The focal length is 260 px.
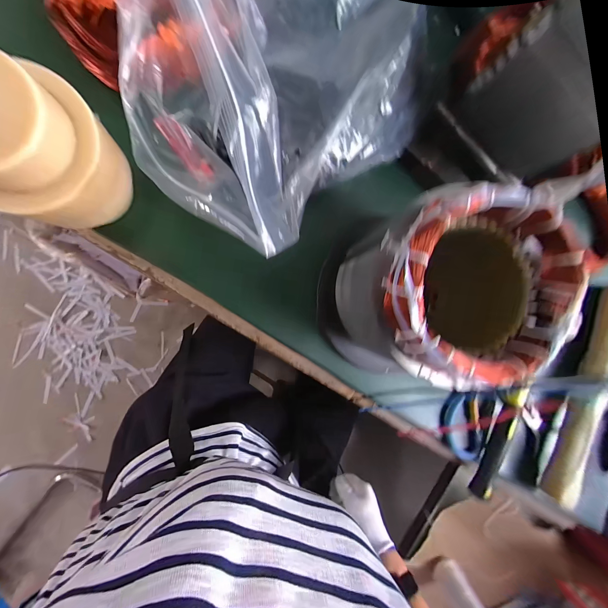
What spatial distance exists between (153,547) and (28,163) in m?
0.28

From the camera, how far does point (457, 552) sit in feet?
1.86

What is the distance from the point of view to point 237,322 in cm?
32.1

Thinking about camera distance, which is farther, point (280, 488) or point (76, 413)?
point (76, 413)

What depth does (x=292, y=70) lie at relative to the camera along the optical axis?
0.827 ft

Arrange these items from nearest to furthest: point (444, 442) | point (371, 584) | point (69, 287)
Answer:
point (371, 584) → point (444, 442) → point (69, 287)

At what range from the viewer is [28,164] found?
7.40 inches

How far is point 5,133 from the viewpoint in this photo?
0.559 feet

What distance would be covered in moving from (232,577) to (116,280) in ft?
2.94

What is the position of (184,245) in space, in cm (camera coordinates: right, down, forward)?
(-21.1, -10.4, 45.2)

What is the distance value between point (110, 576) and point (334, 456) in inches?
18.44

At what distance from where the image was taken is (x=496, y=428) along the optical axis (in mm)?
363

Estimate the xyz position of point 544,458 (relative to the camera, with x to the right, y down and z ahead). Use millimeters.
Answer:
(404, 260, 429)

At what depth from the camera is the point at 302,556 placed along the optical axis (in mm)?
196

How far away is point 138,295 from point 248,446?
642 mm

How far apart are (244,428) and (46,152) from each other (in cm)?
41.0

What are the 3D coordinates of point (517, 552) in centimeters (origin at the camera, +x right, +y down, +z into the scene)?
(45.7, 53.1, 54.6)

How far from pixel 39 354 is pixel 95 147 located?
120.3cm

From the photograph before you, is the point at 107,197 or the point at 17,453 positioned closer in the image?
the point at 107,197

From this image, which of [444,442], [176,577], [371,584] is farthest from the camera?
[444,442]

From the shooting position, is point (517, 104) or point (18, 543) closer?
point (517, 104)

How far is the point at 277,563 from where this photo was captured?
18.2 cm

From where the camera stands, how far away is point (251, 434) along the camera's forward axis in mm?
430
